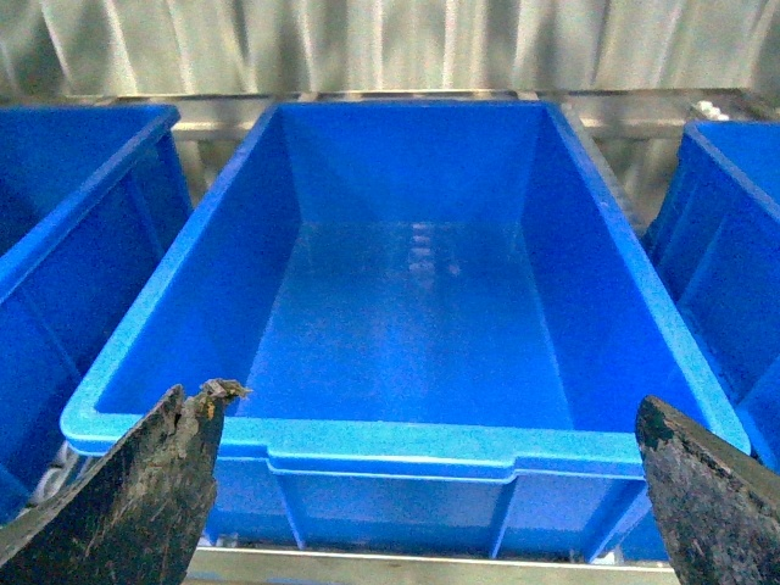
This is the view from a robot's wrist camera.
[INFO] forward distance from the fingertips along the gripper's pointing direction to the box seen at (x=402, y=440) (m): 0.097
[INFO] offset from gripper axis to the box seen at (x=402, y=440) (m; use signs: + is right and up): [-0.002, -0.111]
